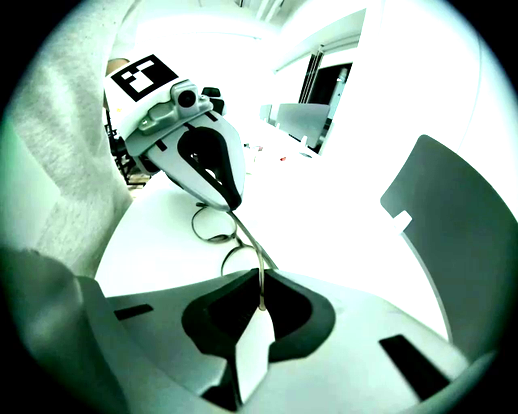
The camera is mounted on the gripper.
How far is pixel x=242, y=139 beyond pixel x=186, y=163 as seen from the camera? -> ~16 in
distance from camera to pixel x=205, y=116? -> ~4 in
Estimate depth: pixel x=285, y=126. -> ~37 in
